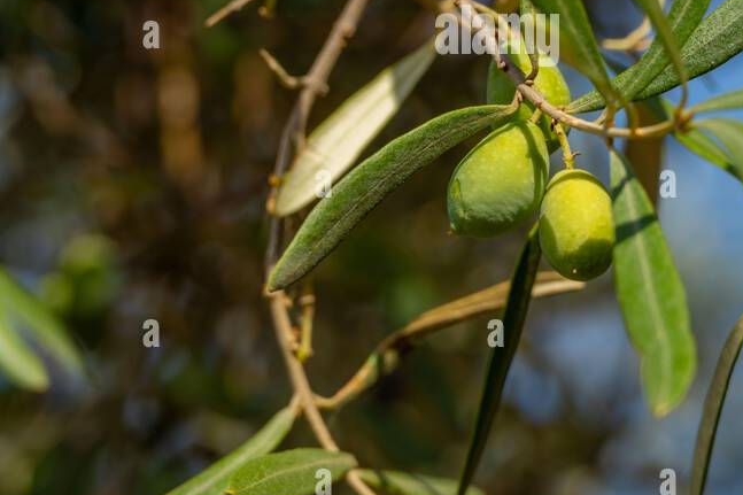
<question>Based on this photo, what's the distance between the cluster of olives near <528, 186> and the unripe olive near <498, 180>?</question>
<answer>around 0.5 cm</answer>
<question>distance camera the spot at pixel <505, 154></question>
<answer>around 30.5 cm</answer>
<question>Could you check if the cluster of olives near <528, 186> is closer to the camera than 20 cm?</question>
<answer>no</answer>
<question>Checking: how far is the unripe olive near <498, 180> from my camera right now?</question>
<answer>around 30.3 cm</answer>
<question>Is the spot at pixel <668, 70> in excess of 48 cm from the lens?</question>
<answer>no</answer>
